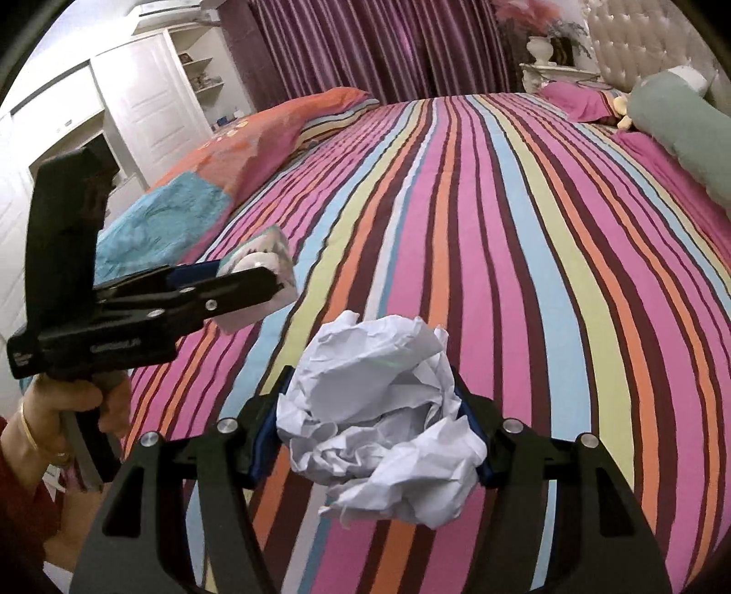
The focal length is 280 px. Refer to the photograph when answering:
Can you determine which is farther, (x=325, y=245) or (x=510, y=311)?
(x=325, y=245)

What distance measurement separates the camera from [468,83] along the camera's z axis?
1762 mm

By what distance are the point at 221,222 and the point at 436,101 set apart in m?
1.020

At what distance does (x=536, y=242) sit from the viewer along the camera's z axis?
253mm

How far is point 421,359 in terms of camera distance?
9.4cm

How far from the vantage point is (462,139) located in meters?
0.519

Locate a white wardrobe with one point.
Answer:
(137,105)

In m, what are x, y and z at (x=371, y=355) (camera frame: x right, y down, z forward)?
(0.002, 0.019, 0.088)

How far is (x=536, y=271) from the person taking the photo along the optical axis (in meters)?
0.228

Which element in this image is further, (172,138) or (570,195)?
(172,138)

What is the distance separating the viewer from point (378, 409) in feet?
0.282

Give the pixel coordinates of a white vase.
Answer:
(539,48)

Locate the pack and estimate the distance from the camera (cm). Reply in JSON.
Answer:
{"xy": [269, 256], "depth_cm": 15.3}

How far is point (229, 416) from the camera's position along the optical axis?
0.730 ft

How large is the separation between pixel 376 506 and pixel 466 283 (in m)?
0.218

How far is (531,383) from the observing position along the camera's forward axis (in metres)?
0.165

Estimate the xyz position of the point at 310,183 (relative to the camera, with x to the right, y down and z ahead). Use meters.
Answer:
(-0.117, -0.240, 0.550)

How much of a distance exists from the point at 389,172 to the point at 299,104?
568mm

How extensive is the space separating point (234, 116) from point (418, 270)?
122.29 inches

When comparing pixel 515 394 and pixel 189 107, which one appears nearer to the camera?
pixel 515 394
